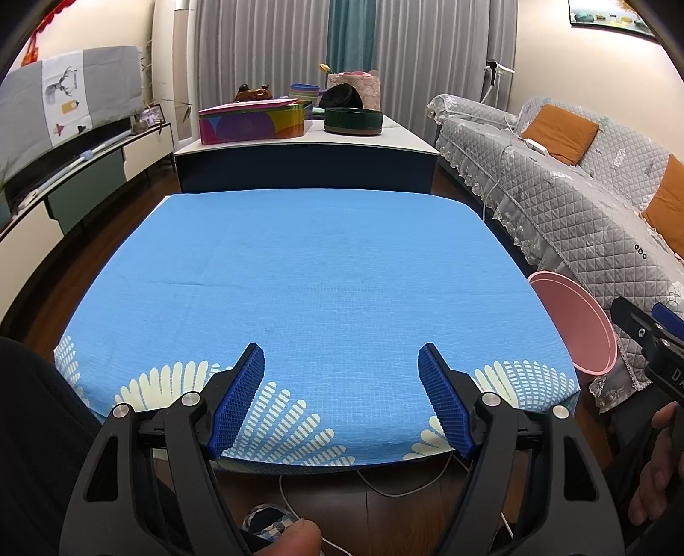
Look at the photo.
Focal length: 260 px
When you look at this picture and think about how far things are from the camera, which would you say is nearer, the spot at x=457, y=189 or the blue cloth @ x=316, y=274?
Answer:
The blue cloth @ x=316, y=274 is closer.
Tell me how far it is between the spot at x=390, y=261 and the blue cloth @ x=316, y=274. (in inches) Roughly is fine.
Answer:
My estimate is 4 in.
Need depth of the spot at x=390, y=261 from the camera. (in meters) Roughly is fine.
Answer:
Roughly 0.36 m from the viewpoint.
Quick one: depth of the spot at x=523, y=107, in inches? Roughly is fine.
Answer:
About 54 in from the camera.
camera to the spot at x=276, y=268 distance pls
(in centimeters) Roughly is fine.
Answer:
That's 33 cm.
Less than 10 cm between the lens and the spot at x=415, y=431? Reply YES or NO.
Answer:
NO
